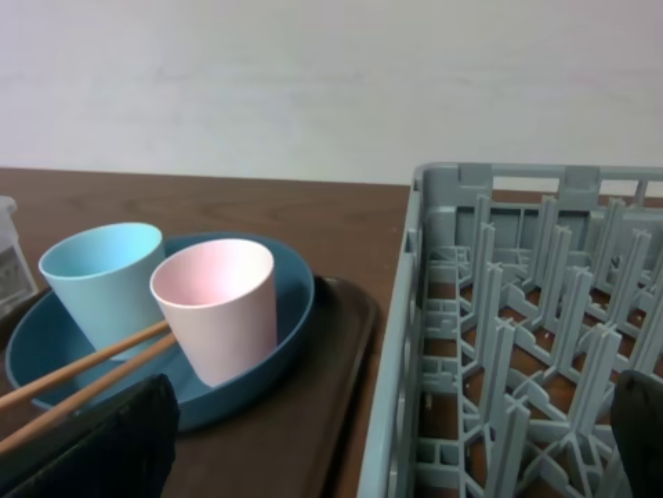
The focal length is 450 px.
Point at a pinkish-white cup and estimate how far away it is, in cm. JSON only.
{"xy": [212, 284], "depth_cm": 31.5}
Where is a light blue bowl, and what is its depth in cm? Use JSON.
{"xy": [49, 343], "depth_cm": 31.2}
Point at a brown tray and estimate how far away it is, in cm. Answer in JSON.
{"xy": [260, 455], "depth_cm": 26.9}
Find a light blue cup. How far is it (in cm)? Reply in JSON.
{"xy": [101, 305], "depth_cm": 28.9}
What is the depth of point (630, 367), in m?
0.30
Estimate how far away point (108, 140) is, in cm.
65.6
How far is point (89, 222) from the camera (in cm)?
53.6
